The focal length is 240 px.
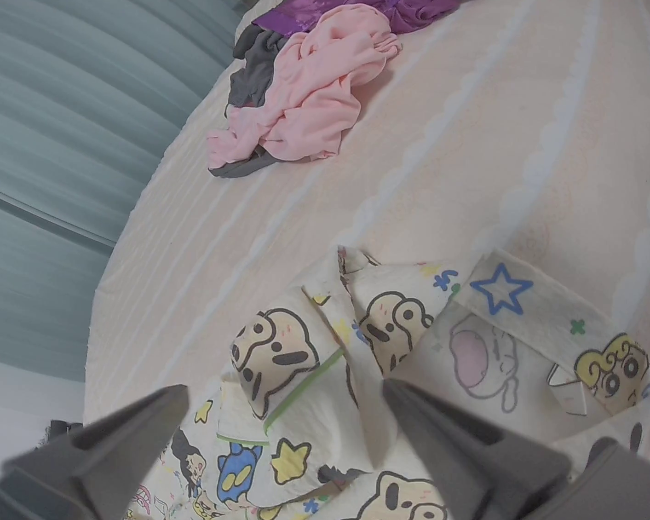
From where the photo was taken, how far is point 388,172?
6.81 inches

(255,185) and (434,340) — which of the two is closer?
(434,340)

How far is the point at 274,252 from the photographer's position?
0.210 meters

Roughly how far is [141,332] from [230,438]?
1.141 feet

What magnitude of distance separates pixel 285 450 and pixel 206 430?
118mm

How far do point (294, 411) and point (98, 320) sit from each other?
1109 mm

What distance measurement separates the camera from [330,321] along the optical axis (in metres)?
0.111

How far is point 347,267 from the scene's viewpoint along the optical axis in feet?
0.492

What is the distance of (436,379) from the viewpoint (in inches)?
4.37

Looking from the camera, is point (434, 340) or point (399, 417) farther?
point (434, 340)

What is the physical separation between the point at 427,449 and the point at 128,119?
1.514m

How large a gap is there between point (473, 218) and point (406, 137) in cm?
8.7

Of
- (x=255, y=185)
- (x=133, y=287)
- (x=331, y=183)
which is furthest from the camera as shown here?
(x=133, y=287)

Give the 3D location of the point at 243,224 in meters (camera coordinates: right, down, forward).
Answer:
(-0.091, -0.041, 0.257)

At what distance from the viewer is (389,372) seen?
11.4 centimetres

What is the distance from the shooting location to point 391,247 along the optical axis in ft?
0.499

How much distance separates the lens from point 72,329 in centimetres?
110.9

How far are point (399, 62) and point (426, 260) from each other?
0.729 feet

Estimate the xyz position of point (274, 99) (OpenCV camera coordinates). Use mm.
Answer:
(-45, -163, 212)

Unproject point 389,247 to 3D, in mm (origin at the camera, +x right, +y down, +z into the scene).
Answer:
(41, -8, 153)

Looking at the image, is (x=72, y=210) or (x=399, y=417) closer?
(x=399, y=417)

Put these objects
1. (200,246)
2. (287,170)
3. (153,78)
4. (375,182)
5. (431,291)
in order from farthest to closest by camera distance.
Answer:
(153,78) → (200,246) → (287,170) → (375,182) → (431,291)

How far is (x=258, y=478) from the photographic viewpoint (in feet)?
0.324
